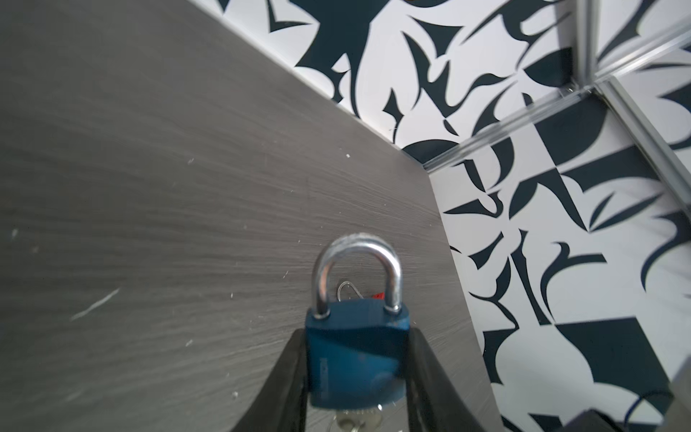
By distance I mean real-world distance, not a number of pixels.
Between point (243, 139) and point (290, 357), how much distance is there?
0.267m

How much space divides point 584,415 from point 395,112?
0.555 metres

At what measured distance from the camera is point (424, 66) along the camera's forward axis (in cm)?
49.8

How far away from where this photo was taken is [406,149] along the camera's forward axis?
73.2cm

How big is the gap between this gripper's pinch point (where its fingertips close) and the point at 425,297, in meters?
0.423

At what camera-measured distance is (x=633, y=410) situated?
0.454m

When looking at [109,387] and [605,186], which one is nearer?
[109,387]

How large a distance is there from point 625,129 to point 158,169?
845mm

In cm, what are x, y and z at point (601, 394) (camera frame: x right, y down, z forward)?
(49.5, 35.4, 48.4)

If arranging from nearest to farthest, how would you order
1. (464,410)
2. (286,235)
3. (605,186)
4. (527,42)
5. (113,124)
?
(464,410) < (113,124) < (286,235) < (527,42) < (605,186)

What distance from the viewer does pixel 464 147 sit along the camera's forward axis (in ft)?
2.454

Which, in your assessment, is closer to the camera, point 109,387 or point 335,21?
point 109,387

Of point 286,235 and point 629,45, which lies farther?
point 629,45

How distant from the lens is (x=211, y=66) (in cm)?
29.0

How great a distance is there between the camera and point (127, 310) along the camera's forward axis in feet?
0.537

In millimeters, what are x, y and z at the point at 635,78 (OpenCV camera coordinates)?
(627, -266, 537)

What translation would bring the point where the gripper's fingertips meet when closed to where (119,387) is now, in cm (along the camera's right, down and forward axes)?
(-14.4, 5.4, 5.5)

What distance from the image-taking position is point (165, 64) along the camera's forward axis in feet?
0.814

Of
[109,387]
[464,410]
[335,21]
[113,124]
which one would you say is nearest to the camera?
[464,410]

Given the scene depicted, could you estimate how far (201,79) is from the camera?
0.897 feet

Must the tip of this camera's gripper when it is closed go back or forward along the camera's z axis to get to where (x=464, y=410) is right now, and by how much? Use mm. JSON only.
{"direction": "back", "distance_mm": 36}

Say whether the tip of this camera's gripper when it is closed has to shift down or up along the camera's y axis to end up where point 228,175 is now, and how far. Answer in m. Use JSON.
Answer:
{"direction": "up", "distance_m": 0.082}

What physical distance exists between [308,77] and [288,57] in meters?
0.050

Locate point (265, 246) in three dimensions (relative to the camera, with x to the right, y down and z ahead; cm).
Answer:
(-9.5, 4.0, 25.8)

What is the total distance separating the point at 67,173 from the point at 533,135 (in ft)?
2.792

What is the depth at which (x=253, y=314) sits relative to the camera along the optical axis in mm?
223

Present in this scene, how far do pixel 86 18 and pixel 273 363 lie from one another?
32.6cm
